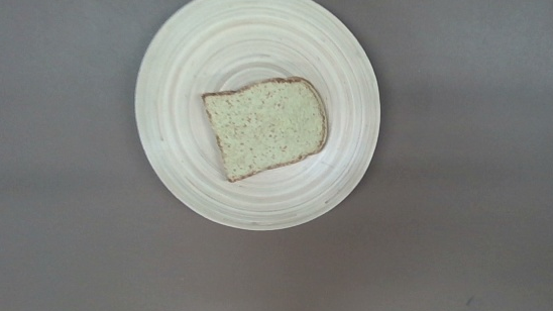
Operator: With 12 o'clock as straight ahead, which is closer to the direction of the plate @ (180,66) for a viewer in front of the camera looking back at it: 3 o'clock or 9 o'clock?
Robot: 3 o'clock
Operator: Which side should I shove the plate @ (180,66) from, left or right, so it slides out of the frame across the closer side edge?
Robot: Right
